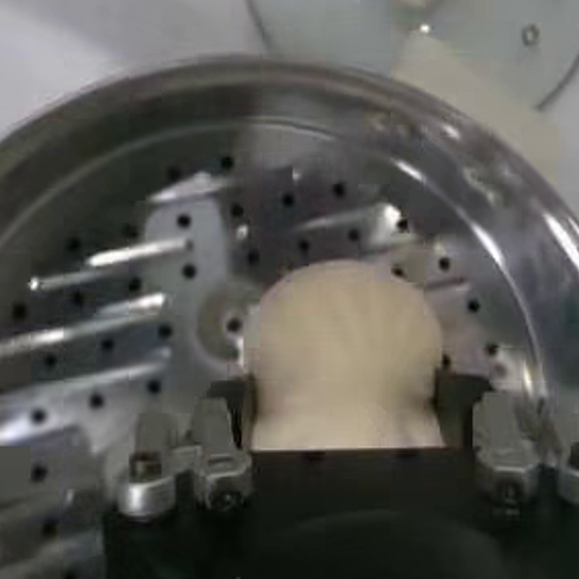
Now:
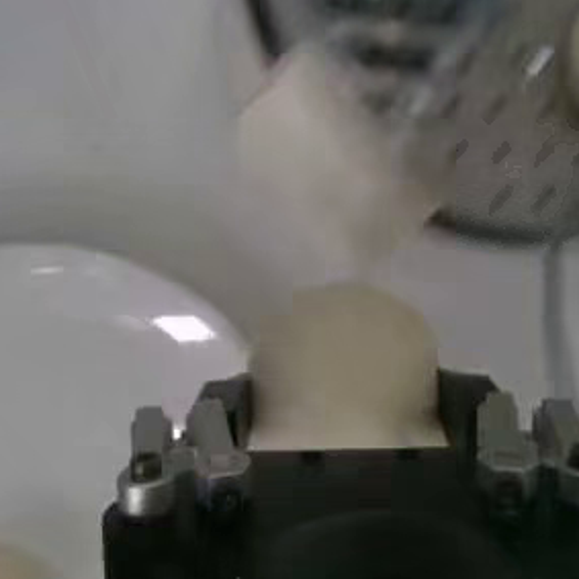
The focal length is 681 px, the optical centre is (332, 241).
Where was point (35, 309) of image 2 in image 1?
out of view
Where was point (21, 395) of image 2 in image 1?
out of view
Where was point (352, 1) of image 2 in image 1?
[63, 575]
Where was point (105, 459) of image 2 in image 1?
out of view
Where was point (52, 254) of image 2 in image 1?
out of view
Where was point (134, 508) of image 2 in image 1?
on the gripper
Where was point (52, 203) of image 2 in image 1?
out of view
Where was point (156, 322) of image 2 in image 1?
out of view
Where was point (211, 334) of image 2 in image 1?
out of view
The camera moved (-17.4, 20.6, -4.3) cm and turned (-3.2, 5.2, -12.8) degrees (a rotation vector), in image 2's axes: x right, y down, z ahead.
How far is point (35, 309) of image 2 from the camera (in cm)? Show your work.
Match in image 1: out of view, so can't triangulate
Estimated depth ≈ 40.8 cm
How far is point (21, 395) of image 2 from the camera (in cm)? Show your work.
Match in image 1: out of view, so can't triangulate
Estimated depth ≈ 41.1 cm
